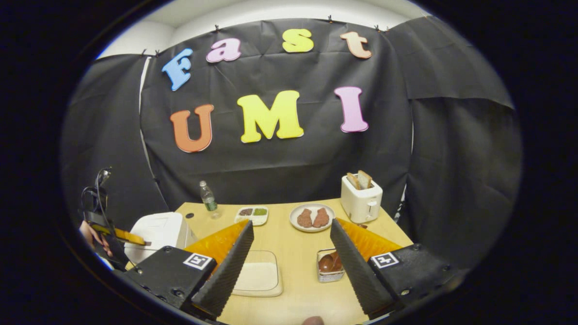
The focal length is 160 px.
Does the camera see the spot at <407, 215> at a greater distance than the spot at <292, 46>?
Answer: Yes.
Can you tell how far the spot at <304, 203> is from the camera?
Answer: The camera is 792 mm from the spot at <304, 203>.
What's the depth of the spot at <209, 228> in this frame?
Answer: That's 610 mm.
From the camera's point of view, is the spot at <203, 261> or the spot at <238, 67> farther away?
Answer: It's the spot at <238, 67>.
